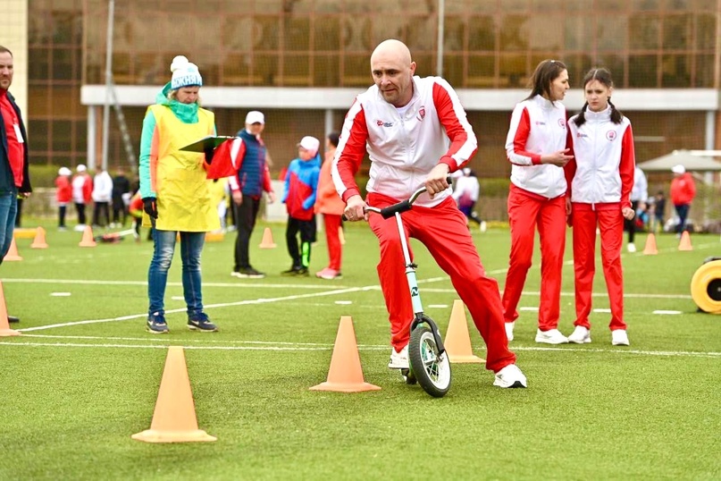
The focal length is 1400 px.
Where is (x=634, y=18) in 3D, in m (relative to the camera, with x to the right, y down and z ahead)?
(11.62, -9.41, 59.31)

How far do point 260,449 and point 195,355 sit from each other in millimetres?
3589

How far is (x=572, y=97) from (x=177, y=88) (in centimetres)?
4927

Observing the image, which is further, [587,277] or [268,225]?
[268,225]

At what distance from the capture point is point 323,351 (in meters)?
9.86

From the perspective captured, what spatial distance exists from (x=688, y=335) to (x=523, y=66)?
49172mm

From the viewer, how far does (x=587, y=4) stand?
5953 cm

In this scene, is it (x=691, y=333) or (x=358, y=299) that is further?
(x=358, y=299)

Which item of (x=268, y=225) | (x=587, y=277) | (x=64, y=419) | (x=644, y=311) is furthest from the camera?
(x=268, y=225)

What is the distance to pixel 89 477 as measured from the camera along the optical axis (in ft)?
17.8

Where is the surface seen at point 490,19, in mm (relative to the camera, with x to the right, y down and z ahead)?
(5573, -9513, 60219)

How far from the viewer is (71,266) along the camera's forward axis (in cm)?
2061

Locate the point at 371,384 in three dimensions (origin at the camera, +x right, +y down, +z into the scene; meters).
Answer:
(0.06, 0.82, 7.95)

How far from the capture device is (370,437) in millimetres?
6332

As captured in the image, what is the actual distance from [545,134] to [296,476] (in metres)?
5.60

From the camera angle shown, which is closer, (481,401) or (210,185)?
(481,401)

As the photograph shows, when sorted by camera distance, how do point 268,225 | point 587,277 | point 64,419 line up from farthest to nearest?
point 268,225, point 587,277, point 64,419

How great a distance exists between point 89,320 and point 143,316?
597 millimetres

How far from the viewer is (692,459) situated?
5.96 meters

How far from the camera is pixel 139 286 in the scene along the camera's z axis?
54.5 ft

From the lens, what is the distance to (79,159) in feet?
218

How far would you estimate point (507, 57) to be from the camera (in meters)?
59.9

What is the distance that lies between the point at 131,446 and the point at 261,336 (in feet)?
16.1
